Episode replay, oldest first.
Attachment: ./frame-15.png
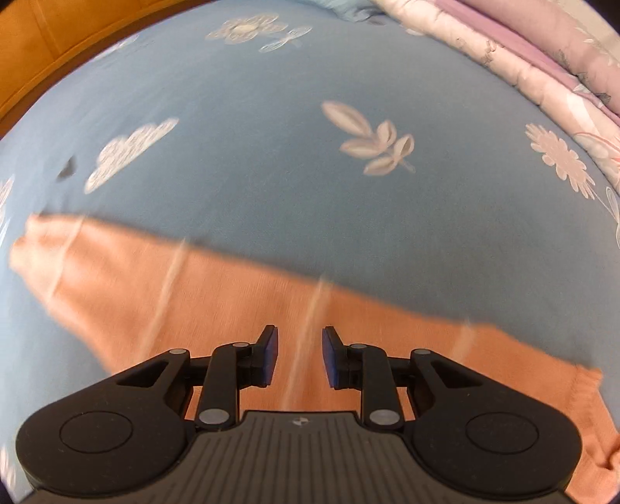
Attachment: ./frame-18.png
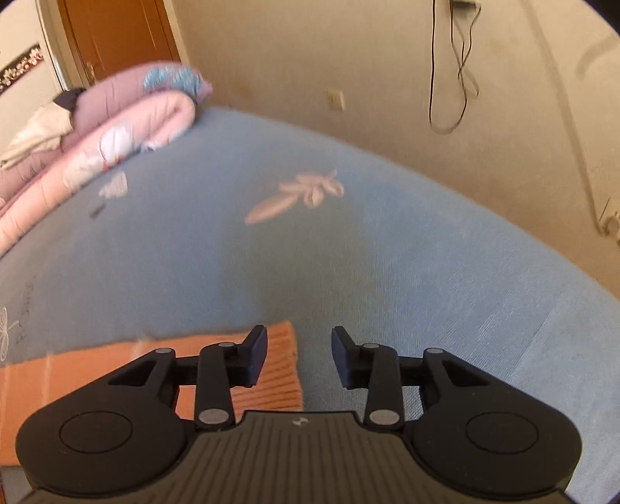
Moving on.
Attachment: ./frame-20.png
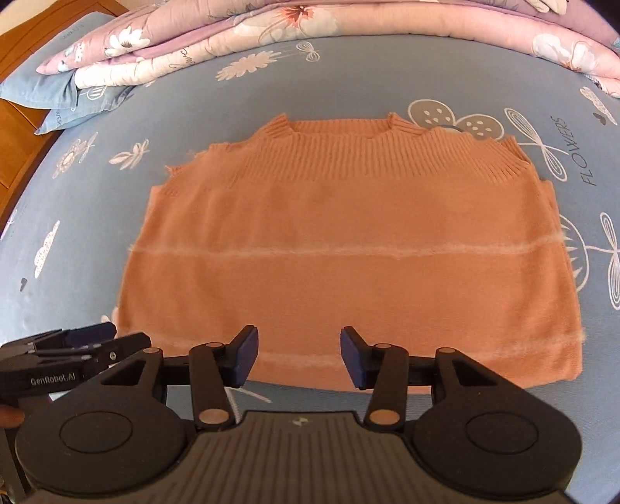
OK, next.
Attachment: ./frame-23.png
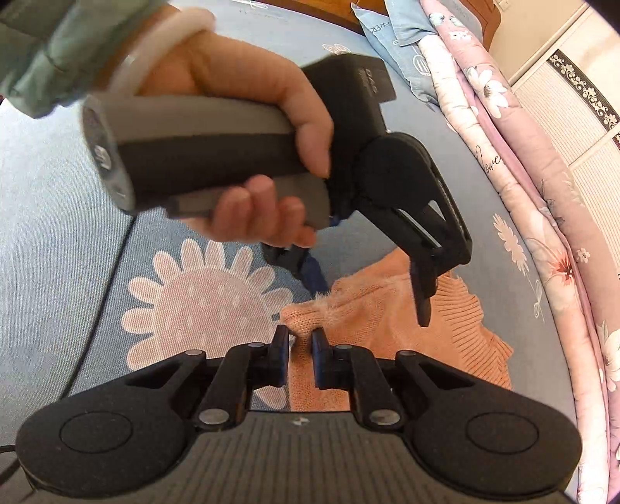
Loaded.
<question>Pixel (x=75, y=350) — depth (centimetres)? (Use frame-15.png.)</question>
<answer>19.7</answer>
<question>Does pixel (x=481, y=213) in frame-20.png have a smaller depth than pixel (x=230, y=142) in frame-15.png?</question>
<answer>yep</answer>
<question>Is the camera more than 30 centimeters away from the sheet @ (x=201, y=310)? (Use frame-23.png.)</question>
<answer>nope</answer>
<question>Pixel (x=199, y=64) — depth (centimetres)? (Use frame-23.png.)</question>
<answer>10.0</answer>
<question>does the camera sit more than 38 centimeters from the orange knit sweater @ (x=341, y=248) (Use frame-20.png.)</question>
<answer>nope</answer>
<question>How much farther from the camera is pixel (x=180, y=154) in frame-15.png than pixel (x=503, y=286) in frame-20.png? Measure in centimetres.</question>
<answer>7.7</answer>
